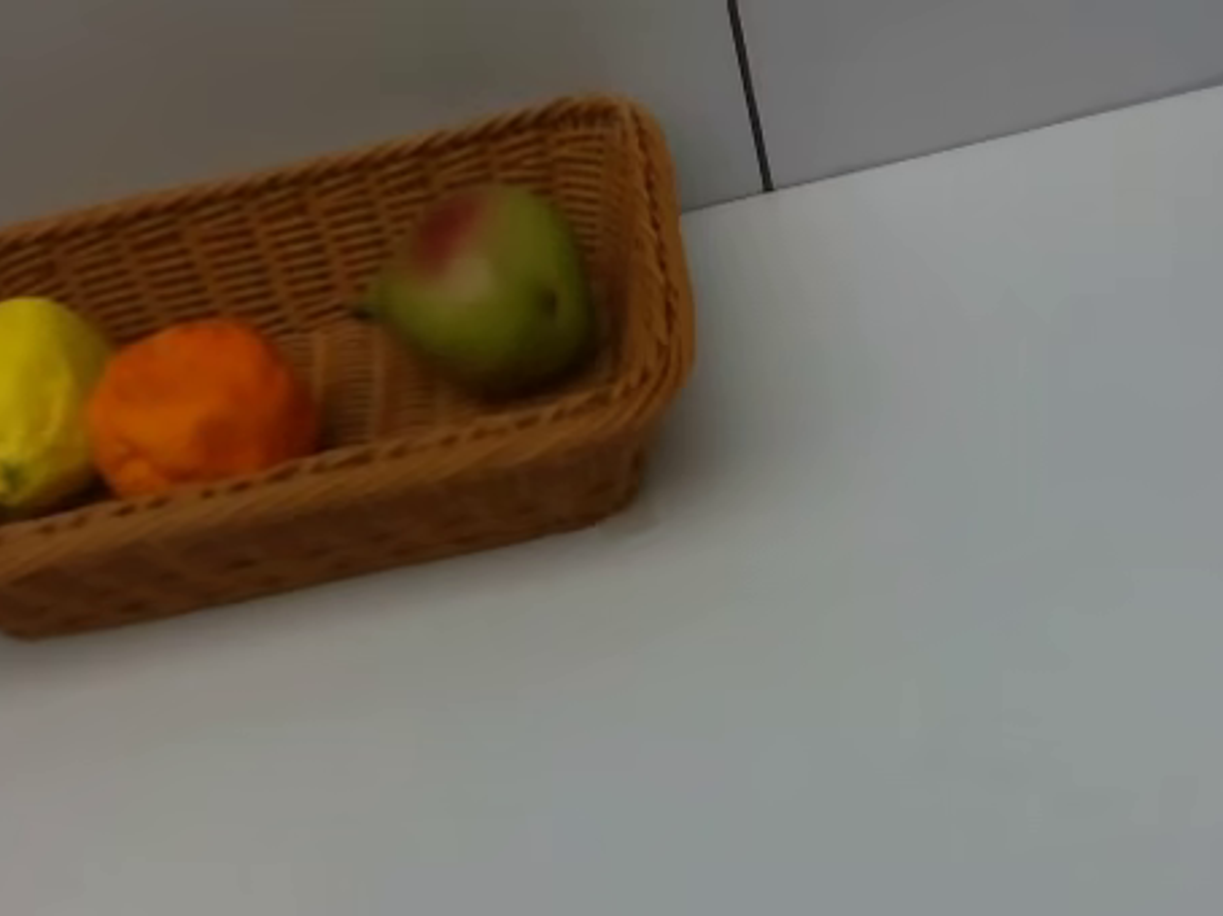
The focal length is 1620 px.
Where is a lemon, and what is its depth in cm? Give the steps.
Location: (14, 370)
Edges: (0, 504), (28, 301)
Size in pixels = √((28 - 0)² + (504 - 301)²) = 205 px
True size ≈ 7.3 cm
Depth = focal length × true size / size in pixels = 1620 × 7.3 / 205 = 57.7 cm
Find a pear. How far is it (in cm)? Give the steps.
Location: (483, 289)
Edges: (419, 227), (586, 355)
Size in pixels = √((586 - 419)² + (355 - 227)²) = 210 px
True size ≈ 7.1 cm
Depth = focal length × true size / size in pixels = 1620 × 7.1 / 210 = 54.8 cm
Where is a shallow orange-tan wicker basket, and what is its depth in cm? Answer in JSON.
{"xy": [429, 472], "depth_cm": 49.4}
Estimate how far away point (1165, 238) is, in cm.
59.3
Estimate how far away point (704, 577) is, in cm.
52.9
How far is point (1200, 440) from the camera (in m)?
0.52
